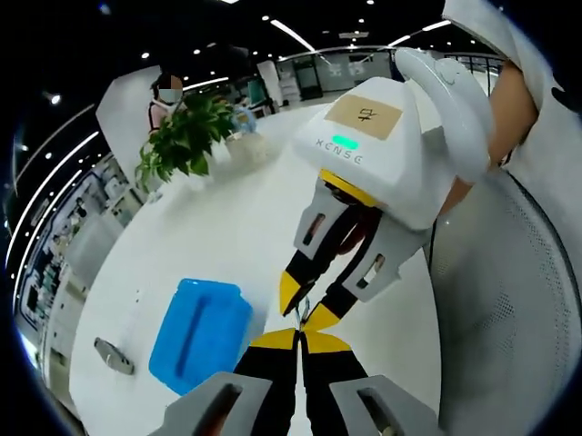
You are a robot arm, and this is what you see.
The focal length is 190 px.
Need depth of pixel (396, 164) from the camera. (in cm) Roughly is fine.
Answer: Its depth is about 6cm.
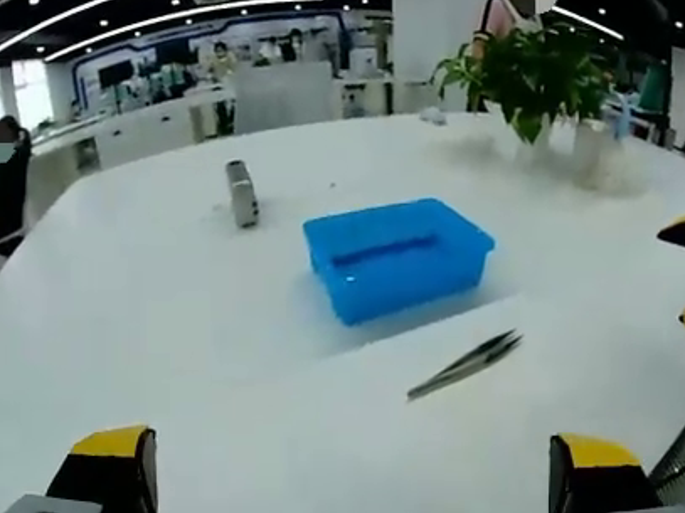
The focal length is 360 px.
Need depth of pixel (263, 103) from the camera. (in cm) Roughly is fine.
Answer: Its depth is about 152cm.
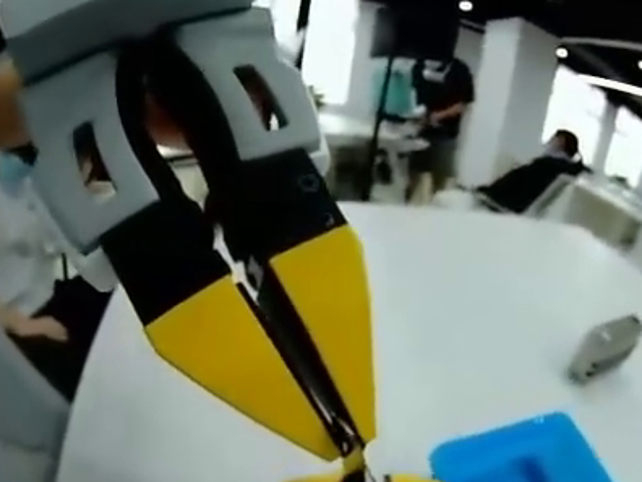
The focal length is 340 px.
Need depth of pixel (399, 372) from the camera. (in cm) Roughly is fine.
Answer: Its depth is about 30cm.
